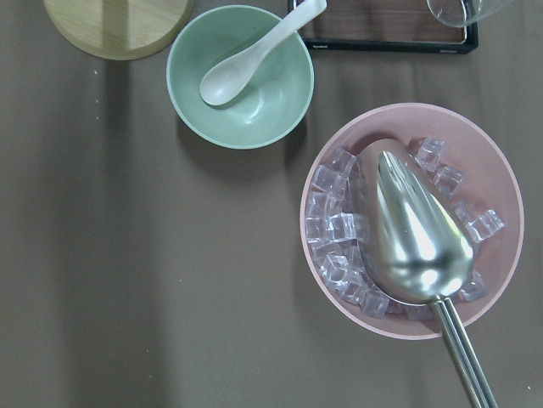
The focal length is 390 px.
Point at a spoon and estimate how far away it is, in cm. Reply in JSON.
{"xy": [417, 251], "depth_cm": 33.2}
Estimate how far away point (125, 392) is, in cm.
38.3
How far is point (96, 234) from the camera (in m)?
0.389
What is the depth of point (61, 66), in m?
0.396
